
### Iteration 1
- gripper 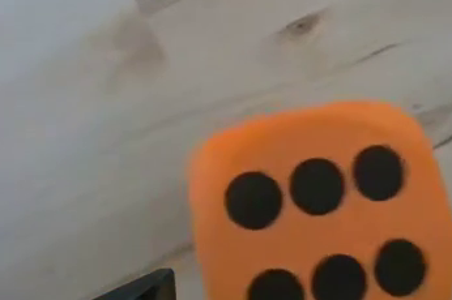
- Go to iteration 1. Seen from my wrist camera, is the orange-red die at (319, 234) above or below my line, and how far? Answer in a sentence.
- That's 0.006 m up, gripper frame.

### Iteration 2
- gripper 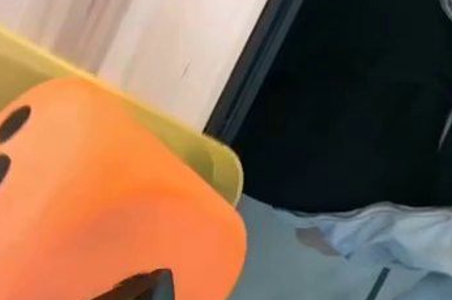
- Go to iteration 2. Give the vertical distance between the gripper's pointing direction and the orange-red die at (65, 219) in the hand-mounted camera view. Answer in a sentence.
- Move 0.016 m up.
